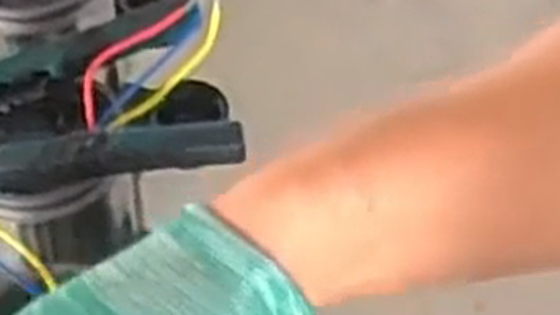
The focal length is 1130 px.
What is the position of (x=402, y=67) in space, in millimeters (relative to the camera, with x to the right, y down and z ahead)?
(208, -152, 1947)

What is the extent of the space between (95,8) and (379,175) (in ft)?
0.983

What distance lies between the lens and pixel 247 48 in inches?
74.40

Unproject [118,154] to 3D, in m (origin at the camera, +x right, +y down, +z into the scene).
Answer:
(-0.075, -0.002, 0.526)

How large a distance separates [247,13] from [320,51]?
0.146 metres

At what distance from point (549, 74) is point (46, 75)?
27.0 cm

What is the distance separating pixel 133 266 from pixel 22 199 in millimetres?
181

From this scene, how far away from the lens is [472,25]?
2046mm

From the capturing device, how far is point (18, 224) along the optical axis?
1.735ft

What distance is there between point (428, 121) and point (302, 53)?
153.9 cm

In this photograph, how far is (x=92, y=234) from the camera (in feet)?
2.042

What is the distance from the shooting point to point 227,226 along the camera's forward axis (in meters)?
0.361

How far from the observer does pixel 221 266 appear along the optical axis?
1.170ft

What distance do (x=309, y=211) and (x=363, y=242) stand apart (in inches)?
0.87

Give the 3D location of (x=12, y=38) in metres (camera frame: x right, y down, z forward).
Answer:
(-0.145, -0.065, 0.613)

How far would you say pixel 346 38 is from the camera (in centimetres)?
197.2

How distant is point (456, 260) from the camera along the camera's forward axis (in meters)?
0.400

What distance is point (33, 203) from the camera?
0.529 meters
